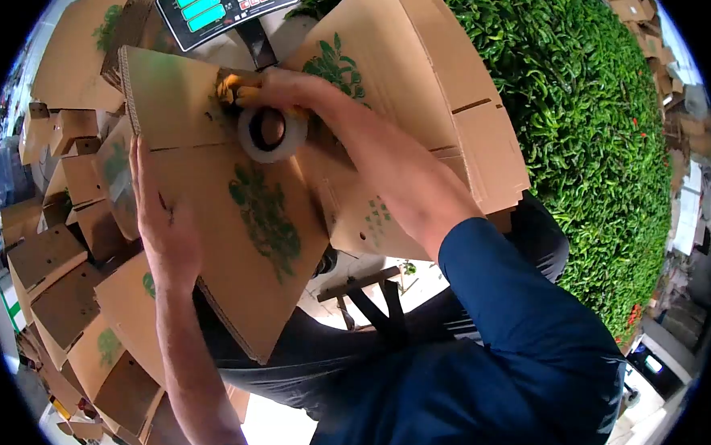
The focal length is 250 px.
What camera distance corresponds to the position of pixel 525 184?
41.0 cm

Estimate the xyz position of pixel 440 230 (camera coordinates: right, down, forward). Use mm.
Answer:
(95, 9, 266)

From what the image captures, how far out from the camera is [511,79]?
21.18 inches

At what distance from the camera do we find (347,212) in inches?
20.60

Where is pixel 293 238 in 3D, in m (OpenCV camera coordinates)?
(-0.115, 0.030, 0.447)

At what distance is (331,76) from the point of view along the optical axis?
36.6 centimetres

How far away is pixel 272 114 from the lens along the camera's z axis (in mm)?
388

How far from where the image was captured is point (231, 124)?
0.35m

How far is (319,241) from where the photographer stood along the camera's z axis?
567 millimetres

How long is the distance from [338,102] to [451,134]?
0.487 feet

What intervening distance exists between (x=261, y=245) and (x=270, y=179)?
5.35 inches

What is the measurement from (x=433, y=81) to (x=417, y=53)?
4.4cm

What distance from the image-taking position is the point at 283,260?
0.40m

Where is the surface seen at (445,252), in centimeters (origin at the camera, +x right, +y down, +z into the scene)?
(9.4, 3.2, 24.4)

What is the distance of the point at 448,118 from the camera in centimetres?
27.7

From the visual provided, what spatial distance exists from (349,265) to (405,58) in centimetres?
60.3
